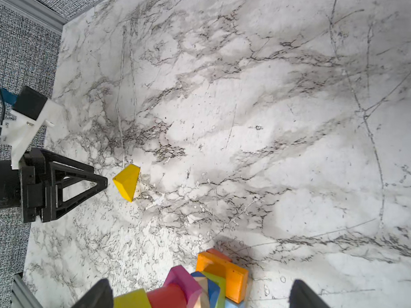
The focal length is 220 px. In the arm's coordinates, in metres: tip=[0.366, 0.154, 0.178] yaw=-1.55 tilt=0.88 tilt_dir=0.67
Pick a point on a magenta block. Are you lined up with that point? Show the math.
Magenta block: pixel (183, 281)
Spot straight below the gripper: (296, 246)
Error right in the picture ≈ -0.075 m
Error up in the picture ≈ -0.024 m
Picture right, in the arm's axes = (cos(yaw), sin(yaw)) = (cos(-1.55), sin(-1.55)) = (0.021, -1.000)
Picture up, in the arm's axes = (-sin(yaw), cos(yaw)) = (1.000, 0.021)
Move = error right · picture right + error up · picture up = -0.075 · (0.021, -1.000) + (-0.024) · (1.000, 0.021) = (-0.026, 0.074) m
New position = tip + move = (0.366, 0.154) + (-0.026, 0.074) = (0.340, 0.228) m
Length of the move = √((-0.026)² + 0.074²) = 0.078 m
Lined up (within 0.02 m)? 0.078 ≥ 0.02, so no
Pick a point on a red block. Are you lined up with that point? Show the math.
Red block: pixel (169, 304)
Spot straight below the gripper: (296, 246)
Error right in the picture ≈ -0.071 m
Error up in the picture ≈ -0.035 m
Picture right, in the arm's axes = (cos(yaw), sin(yaw)) = (cos(-1.55), sin(-1.55)) = (0.021, -1.000)
Picture up, in the arm's axes = (-sin(yaw), cos(yaw)) = (1.000, 0.021)
Move = error right · picture right + error up · picture up = -0.071 · (0.021, -1.000) + (-0.035) · (1.000, 0.021) = (-0.036, 0.070) m
New position = tip + move = (0.366, 0.154) + (-0.036, 0.070) = (0.330, 0.224) m
Length of the move = √((-0.036)² + 0.070²) = 0.079 m
Lined up (within 0.02 m)? 0.079 ≥ 0.02, so no
